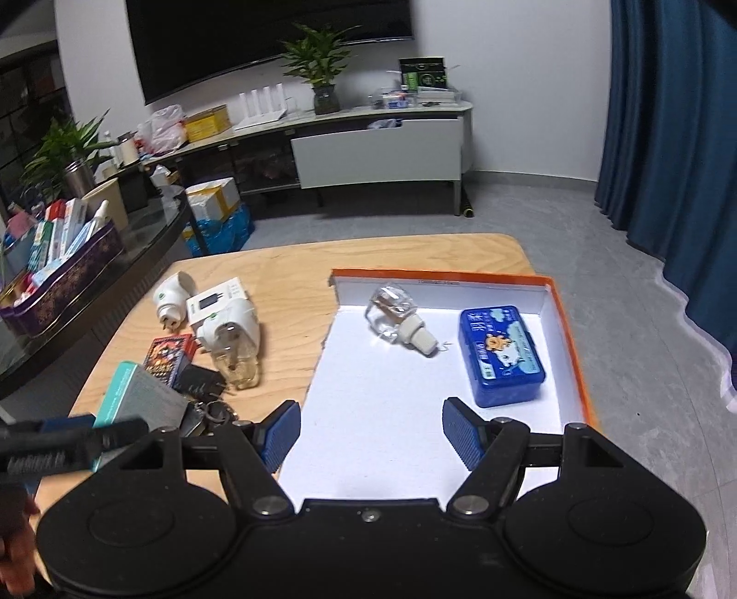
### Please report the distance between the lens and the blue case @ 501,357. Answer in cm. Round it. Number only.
27

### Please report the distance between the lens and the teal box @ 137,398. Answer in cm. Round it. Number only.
23

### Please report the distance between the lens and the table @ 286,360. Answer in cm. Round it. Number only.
34

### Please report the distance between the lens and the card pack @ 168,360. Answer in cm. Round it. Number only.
33

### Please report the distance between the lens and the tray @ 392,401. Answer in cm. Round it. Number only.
29

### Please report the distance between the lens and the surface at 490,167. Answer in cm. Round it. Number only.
150

